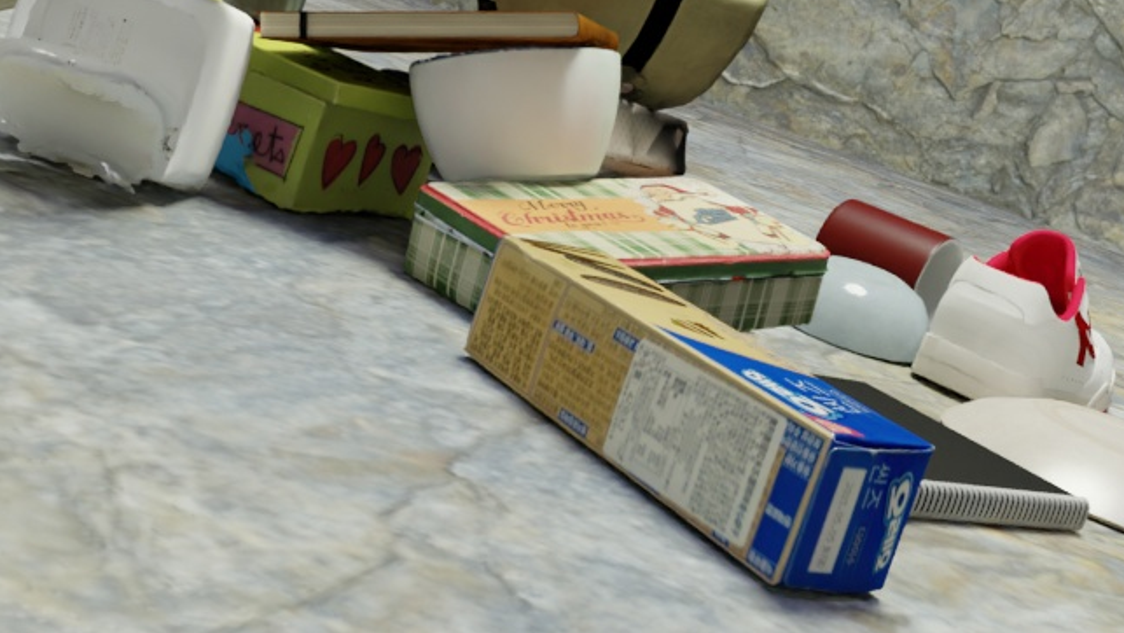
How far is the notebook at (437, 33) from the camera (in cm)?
90.9
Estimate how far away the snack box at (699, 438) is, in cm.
60.5
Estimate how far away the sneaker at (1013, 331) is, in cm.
102.6
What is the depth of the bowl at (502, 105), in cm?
86.1
